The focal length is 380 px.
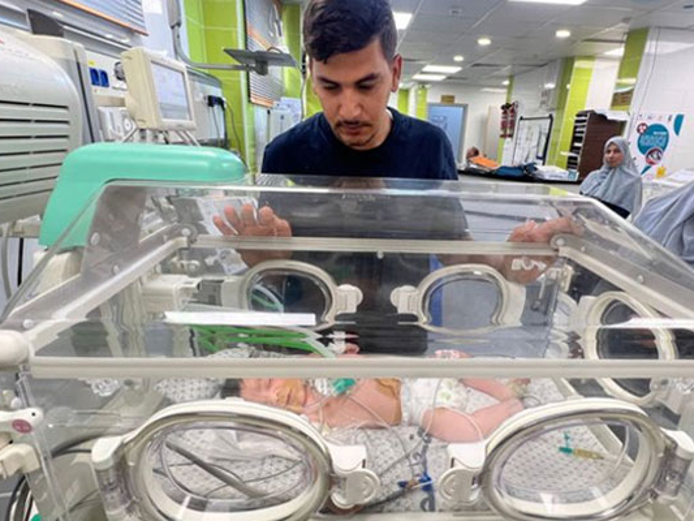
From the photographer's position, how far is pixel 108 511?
473mm

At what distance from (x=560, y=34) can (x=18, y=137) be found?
587 centimetres

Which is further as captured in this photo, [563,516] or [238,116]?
[238,116]

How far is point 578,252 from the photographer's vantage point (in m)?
0.92

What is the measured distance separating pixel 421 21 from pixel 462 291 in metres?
4.59

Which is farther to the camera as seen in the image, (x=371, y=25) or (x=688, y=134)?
(x=688, y=134)

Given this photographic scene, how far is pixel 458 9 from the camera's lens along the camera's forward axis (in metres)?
3.95

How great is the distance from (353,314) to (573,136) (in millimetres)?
6702

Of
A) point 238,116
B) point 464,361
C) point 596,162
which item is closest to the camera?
point 464,361

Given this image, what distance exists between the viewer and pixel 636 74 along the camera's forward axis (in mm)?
4508

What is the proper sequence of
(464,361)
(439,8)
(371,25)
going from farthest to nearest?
(439,8) → (371,25) → (464,361)

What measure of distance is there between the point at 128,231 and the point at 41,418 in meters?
0.44

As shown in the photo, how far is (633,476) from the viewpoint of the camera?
1.66 feet

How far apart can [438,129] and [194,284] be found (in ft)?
2.78

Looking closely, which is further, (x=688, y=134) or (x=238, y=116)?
(x=688, y=134)

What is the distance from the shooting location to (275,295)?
869 mm

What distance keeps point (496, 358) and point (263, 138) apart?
3272 millimetres

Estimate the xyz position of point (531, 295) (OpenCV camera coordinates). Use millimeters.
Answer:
(455, 85, 917)

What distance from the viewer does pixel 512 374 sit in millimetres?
449

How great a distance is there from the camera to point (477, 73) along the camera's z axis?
814 centimetres

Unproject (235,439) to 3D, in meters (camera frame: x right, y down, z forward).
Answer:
(-0.16, 0.26, 0.56)

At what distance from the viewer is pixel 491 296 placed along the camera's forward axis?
0.94 metres

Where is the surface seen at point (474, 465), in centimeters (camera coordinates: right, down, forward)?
(15, 24, 44)
